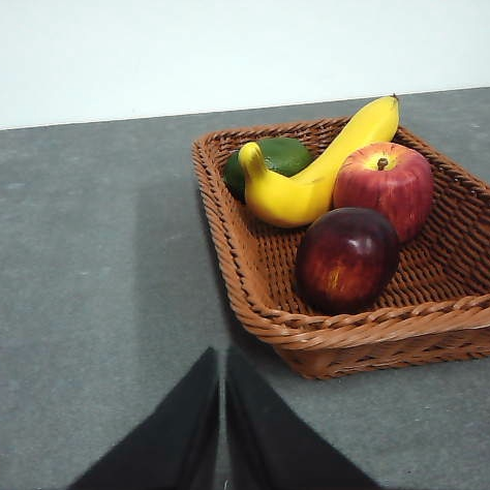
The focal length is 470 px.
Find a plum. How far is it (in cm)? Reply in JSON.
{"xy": [346, 257], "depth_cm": 26.7}
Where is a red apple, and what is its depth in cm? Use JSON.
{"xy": [384, 188], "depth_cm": 31.8}
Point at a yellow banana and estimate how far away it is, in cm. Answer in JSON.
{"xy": [310, 175], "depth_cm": 37.6}
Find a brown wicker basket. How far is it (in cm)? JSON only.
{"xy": [379, 335], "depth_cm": 21.2}
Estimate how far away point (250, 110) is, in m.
0.705
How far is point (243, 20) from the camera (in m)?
0.644
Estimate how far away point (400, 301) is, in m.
0.308
